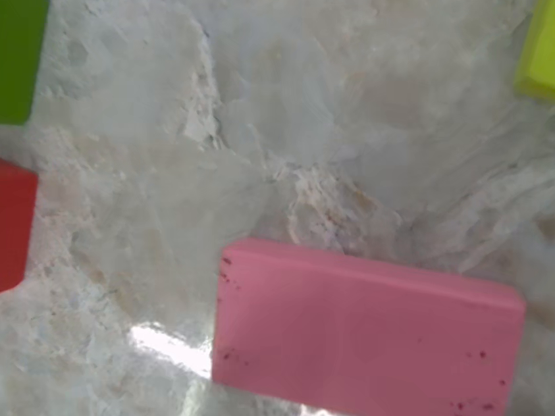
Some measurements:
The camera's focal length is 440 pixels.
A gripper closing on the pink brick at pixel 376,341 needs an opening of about 3cm.
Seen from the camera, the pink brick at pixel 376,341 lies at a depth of 9cm.
